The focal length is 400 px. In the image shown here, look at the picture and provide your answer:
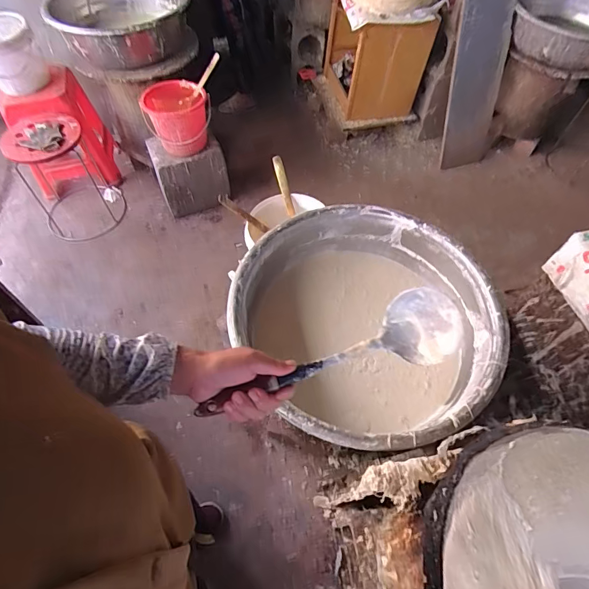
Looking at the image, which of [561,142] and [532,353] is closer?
[532,353]

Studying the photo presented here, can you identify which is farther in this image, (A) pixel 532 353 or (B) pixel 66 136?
(B) pixel 66 136

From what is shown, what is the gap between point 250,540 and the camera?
1.223m

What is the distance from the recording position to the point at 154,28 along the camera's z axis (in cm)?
141.8

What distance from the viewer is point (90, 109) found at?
1833 mm

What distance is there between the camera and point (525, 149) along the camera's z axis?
90.25 inches

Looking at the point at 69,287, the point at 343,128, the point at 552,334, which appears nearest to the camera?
the point at 552,334

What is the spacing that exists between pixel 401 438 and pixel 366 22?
6.161 feet

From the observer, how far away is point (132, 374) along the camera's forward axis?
43.4 centimetres

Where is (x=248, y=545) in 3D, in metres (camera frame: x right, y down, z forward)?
(-0.141, 0.770, 1.215)

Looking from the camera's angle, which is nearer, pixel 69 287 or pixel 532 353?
pixel 532 353

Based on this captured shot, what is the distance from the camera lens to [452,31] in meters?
1.974

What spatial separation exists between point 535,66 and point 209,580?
100.30 inches

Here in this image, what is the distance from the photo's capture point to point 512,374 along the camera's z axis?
136.7 centimetres

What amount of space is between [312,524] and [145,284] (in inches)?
43.37

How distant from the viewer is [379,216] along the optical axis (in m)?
1.009

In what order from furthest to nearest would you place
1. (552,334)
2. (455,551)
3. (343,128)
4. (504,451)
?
1. (343,128)
2. (552,334)
3. (504,451)
4. (455,551)

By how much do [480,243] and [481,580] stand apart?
170.8 centimetres

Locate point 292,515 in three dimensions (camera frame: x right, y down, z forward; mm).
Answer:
(-8, 692, 1243)

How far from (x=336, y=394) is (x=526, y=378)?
79.9cm

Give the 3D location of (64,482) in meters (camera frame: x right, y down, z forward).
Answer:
(-0.144, 0.118, 0.249)

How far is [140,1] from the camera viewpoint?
1709mm

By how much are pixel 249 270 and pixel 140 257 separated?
1.029m
